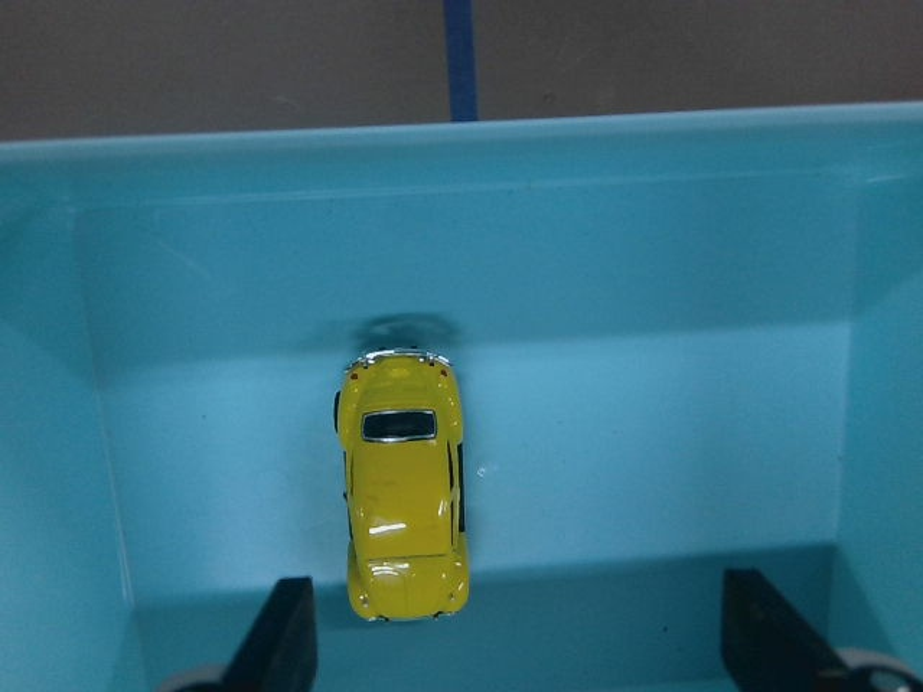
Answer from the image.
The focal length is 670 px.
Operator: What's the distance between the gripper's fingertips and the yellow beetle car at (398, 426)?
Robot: ~0.080m
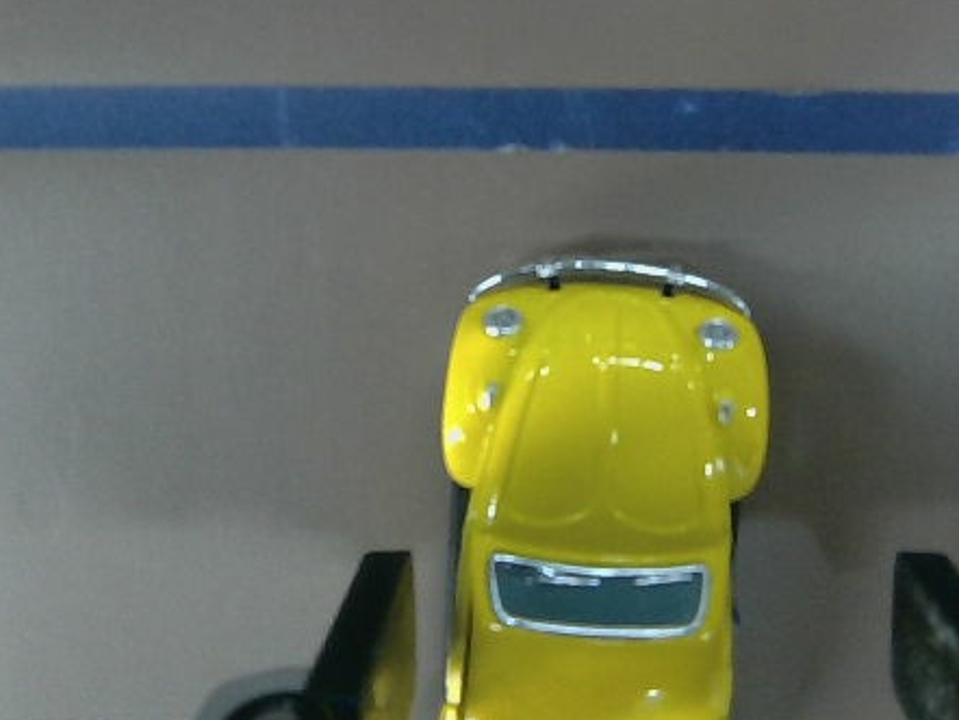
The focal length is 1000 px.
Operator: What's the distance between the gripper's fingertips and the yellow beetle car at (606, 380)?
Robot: ~0.046m
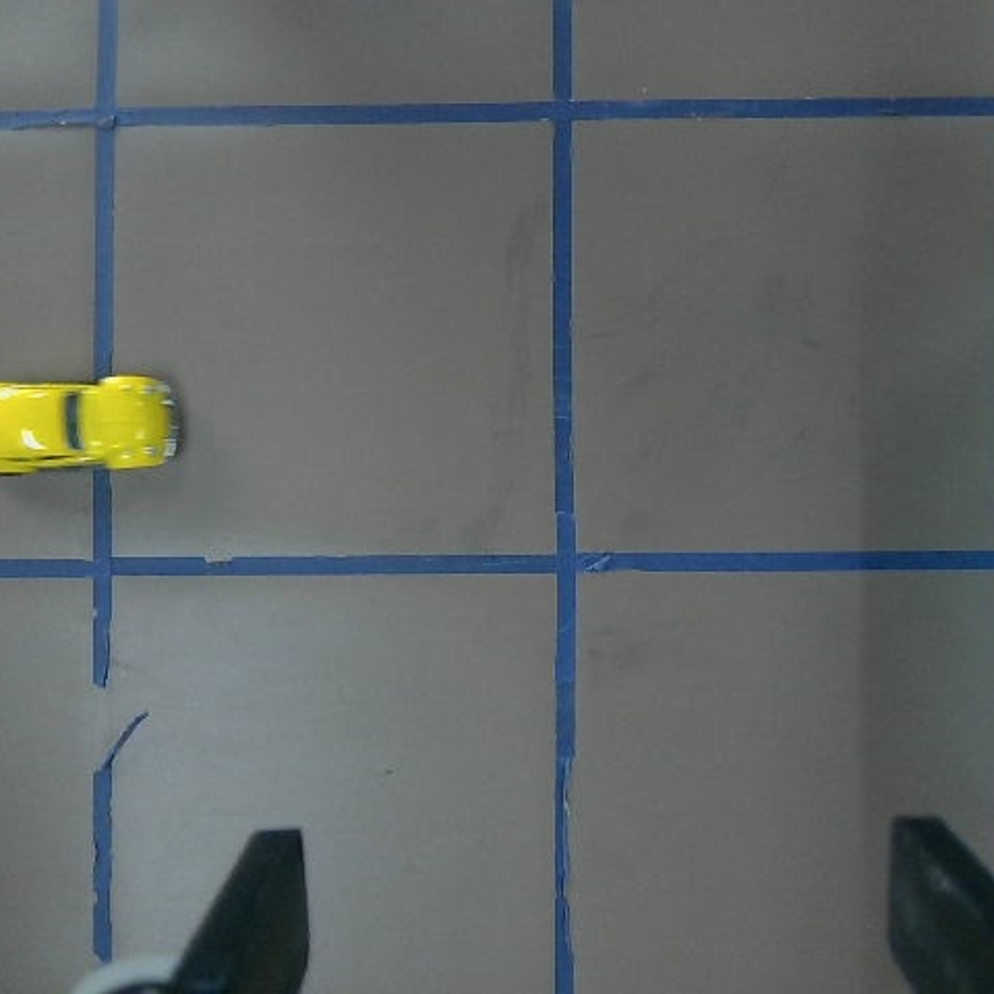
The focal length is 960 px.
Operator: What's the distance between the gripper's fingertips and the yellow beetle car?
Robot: ~0.405m
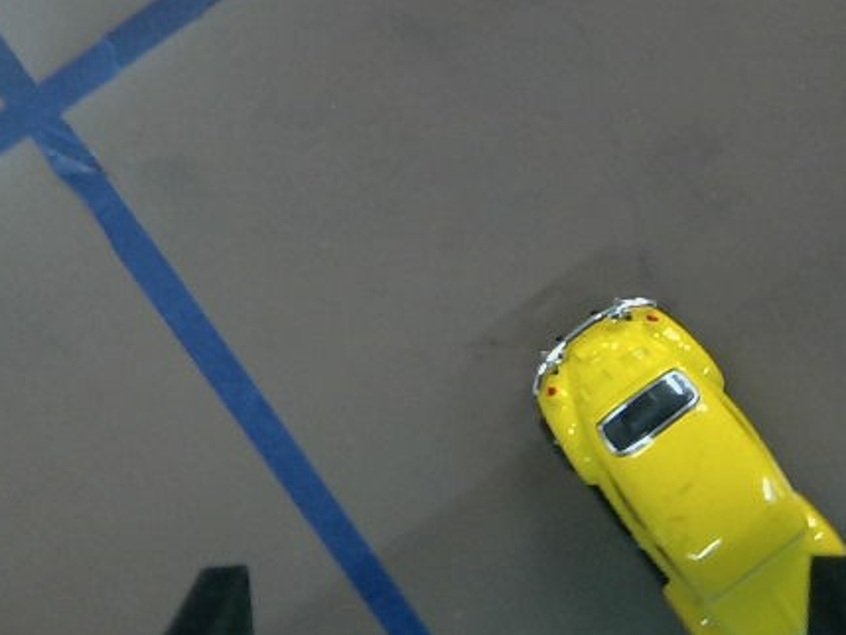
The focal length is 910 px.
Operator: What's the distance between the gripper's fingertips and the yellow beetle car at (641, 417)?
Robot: ~0.084m
